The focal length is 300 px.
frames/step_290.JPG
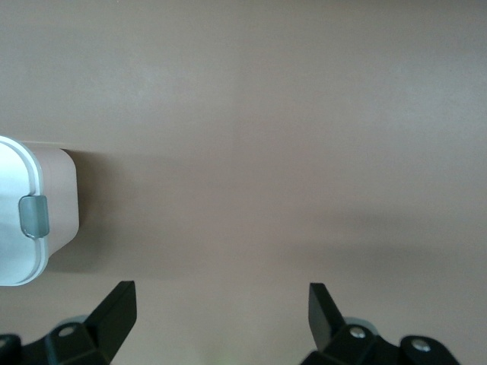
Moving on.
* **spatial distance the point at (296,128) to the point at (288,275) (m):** 0.297
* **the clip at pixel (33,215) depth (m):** 0.421
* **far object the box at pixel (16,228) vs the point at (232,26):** point at (232,26)
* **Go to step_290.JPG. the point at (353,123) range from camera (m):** 0.545
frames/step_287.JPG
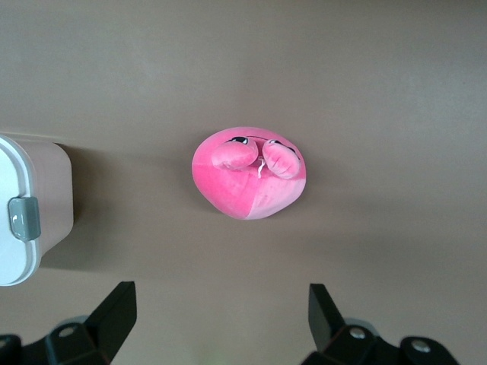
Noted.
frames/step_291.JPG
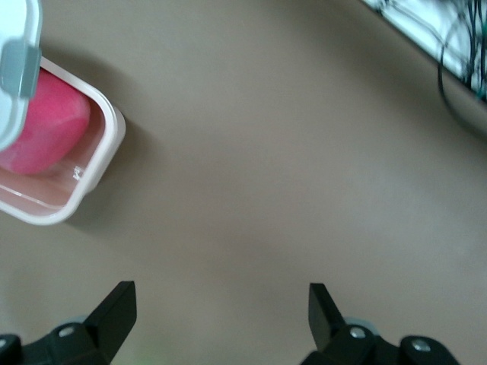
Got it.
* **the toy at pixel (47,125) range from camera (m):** 0.431
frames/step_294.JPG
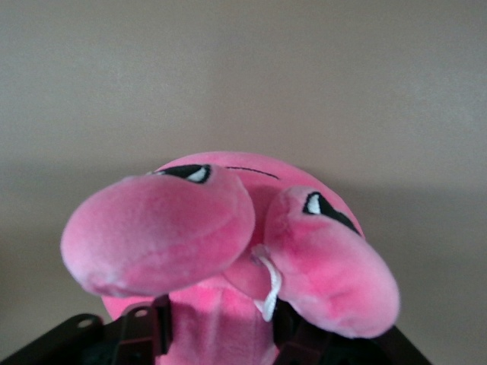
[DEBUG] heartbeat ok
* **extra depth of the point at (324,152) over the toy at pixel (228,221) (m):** 0.145
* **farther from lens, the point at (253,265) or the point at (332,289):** point at (253,265)
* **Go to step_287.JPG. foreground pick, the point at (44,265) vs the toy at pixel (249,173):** toy at pixel (249,173)
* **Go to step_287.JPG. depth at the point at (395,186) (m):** 0.546
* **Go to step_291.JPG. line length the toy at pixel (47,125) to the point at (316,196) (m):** 0.505
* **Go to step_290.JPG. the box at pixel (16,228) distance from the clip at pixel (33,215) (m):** 0.038
